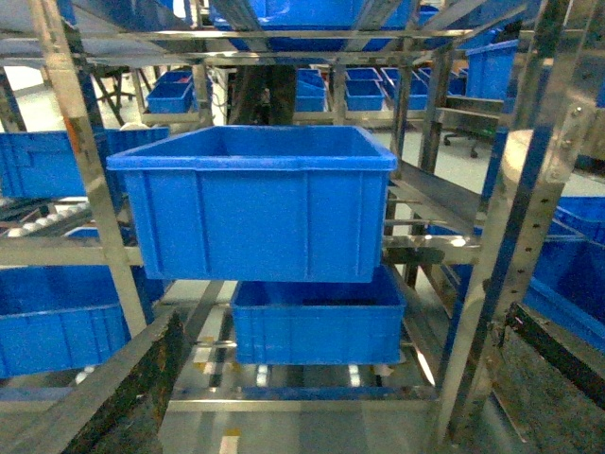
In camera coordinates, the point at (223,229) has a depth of 49.1 cm.
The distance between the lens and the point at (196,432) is 106.5 cm.
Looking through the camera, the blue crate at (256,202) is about 47.3 cm away.
